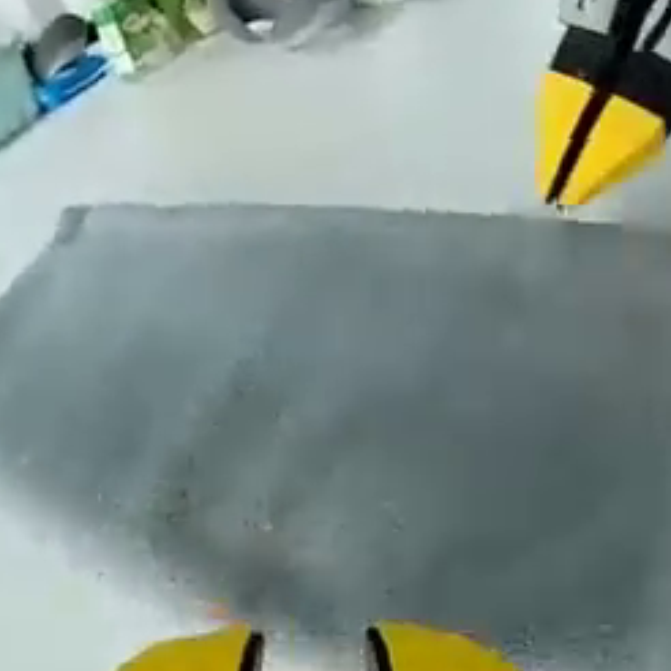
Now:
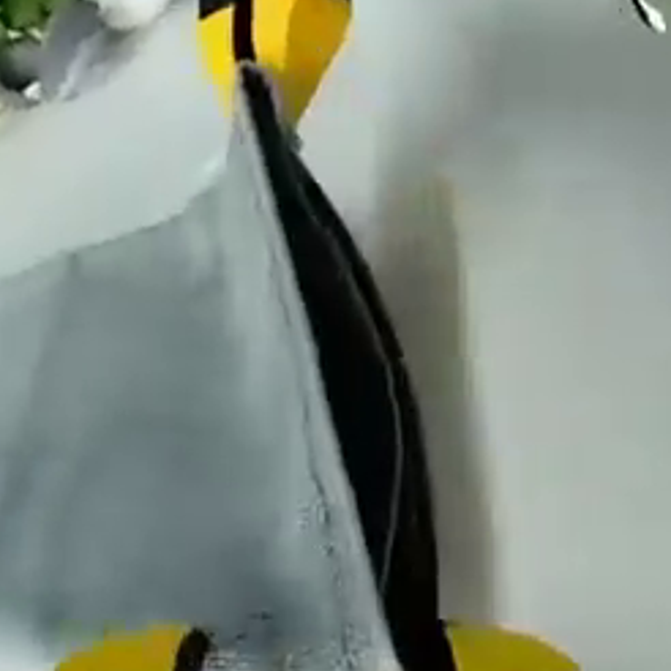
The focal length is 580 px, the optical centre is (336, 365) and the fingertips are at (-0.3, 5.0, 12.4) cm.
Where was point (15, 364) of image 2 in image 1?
[229, 298]
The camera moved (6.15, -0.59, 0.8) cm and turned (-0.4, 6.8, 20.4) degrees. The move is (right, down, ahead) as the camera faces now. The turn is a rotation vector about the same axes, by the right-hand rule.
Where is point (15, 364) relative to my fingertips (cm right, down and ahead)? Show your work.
Same point in image 1: (229, 298)
Lens distortion: too large to triangulate
Estimated depth ≈ 22.6 cm
Right of the camera ≈ -14.1 cm
Down from the camera ≈ -0.1 cm
From the fingertips = (right, down, depth) − fingertips = (-14.1, -0.1, 22.6) − (-0.3, 5.0, 12.4) = (-13.8, -5.1, 10.2) cm
If I closed now, would that point be between the fingertips? no
